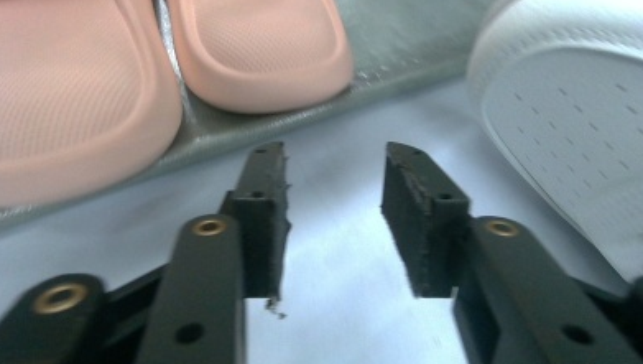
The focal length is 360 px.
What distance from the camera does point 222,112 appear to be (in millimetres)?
172

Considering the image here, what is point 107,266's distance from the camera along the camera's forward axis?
0.135 metres

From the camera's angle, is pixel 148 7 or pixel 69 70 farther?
pixel 148 7

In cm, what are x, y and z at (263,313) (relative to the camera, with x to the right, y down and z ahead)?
(-2.2, 4.9, 13.3)

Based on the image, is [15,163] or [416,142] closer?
[15,163]

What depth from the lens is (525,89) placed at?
0.414 feet

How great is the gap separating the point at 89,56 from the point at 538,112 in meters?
0.173

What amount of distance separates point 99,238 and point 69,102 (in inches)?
2.09

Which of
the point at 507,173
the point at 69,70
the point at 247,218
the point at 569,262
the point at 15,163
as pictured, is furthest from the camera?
the point at 507,173

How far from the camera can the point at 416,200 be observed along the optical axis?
84mm

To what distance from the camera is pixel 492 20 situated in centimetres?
13.6

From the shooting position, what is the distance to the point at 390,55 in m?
0.221

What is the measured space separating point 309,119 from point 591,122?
0.374 ft

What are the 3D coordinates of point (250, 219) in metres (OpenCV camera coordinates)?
(-0.016, 0.009, 0.081)

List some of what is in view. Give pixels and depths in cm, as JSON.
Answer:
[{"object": "slippers", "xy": [252, 48], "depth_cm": 16.1}, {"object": "white sneaker", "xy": [574, 119], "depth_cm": 11.8}]

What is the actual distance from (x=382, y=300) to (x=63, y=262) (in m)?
0.124

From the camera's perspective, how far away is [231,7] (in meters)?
0.176

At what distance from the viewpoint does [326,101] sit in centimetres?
18.1
